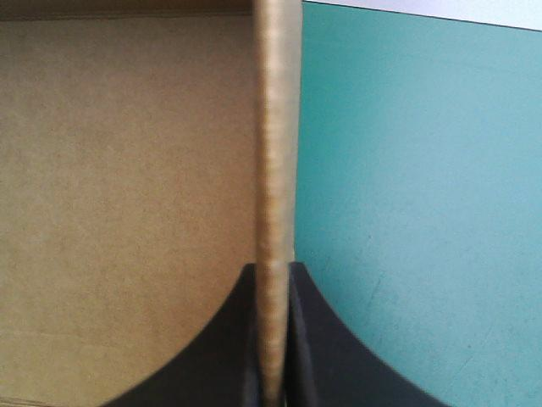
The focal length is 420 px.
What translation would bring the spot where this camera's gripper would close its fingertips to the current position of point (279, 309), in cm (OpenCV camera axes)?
(0.1, -0.6, -3.6)

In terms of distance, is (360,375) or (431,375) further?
(431,375)

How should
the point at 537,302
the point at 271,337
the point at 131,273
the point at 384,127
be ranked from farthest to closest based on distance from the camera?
the point at 384,127
the point at 537,302
the point at 131,273
the point at 271,337

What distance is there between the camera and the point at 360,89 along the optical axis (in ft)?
1.384

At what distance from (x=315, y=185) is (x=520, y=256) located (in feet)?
0.581

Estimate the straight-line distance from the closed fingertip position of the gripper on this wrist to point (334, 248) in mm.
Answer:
260

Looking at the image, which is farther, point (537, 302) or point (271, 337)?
point (537, 302)

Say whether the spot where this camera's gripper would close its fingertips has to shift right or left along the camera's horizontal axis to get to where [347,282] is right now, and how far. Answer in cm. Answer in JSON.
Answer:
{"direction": "right", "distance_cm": 6.6}

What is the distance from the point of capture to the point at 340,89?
42.6 centimetres

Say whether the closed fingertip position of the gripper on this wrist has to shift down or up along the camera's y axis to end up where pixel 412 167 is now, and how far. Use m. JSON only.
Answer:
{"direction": "up", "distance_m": 0.047}

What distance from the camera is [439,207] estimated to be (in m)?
0.365

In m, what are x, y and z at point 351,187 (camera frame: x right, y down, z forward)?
(0.076, 0.004, 0.391)

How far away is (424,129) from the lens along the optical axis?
392mm

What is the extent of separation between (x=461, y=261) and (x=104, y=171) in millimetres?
293

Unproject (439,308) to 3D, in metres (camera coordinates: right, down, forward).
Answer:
(0.135, 0.100, 0.338)

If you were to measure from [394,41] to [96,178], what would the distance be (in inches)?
14.04

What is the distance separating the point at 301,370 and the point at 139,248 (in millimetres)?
116

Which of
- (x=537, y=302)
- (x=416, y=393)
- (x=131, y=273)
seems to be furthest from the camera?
(x=537, y=302)

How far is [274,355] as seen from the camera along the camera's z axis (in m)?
0.087

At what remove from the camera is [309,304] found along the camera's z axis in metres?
0.095

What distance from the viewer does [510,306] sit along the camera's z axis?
0.326 meters

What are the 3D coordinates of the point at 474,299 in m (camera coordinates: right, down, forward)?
(0.161, 0.092, 0.333)

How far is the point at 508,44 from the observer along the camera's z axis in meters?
0.398

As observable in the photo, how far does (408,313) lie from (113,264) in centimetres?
25.4

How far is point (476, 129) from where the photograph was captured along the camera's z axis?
38.0cm

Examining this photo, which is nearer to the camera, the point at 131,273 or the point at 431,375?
the point at 131,273

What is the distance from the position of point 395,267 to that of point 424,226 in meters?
0.044
